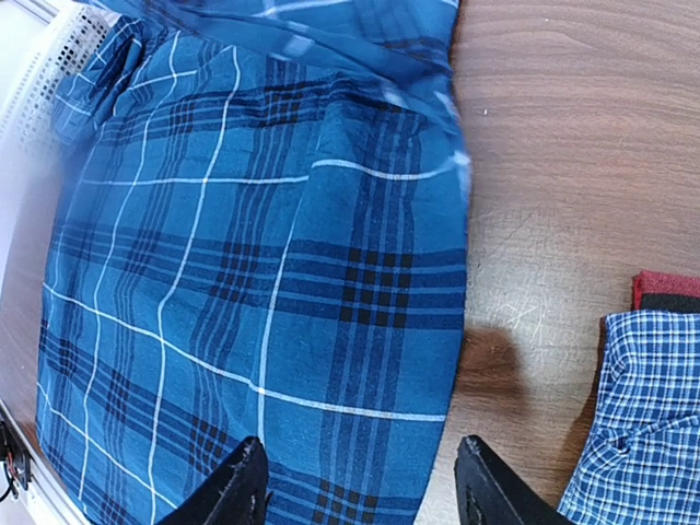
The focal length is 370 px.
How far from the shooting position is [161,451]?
22.1cm

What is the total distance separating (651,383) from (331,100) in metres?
0.23

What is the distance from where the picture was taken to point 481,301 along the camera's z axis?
173 millimetres

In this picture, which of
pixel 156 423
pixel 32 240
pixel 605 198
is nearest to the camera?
pixel 605 198

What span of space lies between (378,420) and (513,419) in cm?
6.5

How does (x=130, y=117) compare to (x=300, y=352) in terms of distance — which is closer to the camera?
(x=300, y=352)

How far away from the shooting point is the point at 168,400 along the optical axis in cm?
22.7

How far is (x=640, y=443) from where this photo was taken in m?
0.10

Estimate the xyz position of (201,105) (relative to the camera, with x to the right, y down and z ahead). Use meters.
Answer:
(-0.131, -0.131, 0.278)

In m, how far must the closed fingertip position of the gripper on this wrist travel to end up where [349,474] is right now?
0.09

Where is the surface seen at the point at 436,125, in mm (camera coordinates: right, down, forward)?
(45, -75, 195)

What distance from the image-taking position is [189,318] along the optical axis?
22.9 centimetres

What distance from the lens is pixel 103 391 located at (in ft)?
0.85

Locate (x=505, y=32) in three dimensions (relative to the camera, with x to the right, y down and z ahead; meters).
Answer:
(0.098, -0.149, 0.198)

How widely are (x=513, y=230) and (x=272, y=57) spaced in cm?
21.7

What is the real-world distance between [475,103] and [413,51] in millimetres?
55

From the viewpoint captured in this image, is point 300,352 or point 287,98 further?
point 287,98

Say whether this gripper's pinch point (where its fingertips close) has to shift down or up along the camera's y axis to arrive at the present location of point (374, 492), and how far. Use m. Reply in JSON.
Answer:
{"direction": "down", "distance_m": 0.061}

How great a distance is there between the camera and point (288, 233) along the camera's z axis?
21.6 cm

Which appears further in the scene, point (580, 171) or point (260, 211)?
point (260, 211)

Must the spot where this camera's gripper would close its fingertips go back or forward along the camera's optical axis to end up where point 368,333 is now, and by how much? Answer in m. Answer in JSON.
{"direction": "forward", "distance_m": 0.086}

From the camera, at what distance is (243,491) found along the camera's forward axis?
0.07 meters

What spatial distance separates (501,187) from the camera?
181mm

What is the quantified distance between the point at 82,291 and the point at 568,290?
39.3 centimetres

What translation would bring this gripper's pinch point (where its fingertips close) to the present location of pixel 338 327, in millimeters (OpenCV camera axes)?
(-10, -21, 90)

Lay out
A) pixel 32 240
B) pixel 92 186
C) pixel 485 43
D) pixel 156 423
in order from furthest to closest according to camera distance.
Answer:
pixel 32 240 → pixel 92 186 → pixel 156 423 → pixel 485 43

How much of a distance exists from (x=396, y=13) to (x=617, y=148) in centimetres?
17.4
